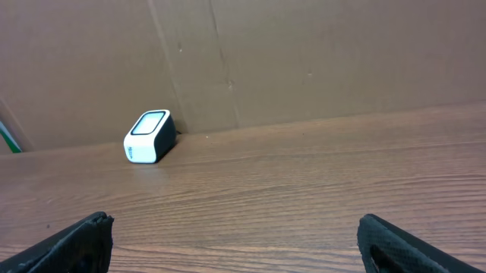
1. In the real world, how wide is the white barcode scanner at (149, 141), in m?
0.116 meters
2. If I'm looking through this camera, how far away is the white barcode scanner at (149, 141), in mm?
552 millimeters
